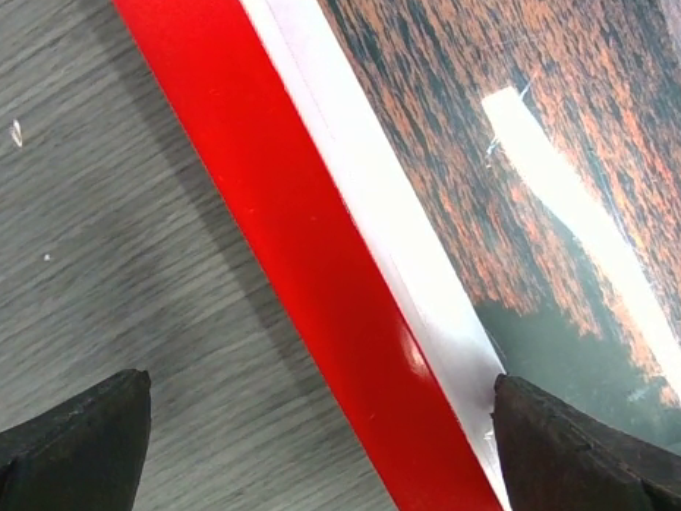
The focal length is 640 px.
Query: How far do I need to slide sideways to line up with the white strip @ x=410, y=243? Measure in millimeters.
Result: Right: 21 mm
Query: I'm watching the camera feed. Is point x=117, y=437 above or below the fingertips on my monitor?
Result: Below
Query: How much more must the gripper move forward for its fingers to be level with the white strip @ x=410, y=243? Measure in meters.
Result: 0.023 m
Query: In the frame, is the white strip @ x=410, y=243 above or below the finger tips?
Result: Above
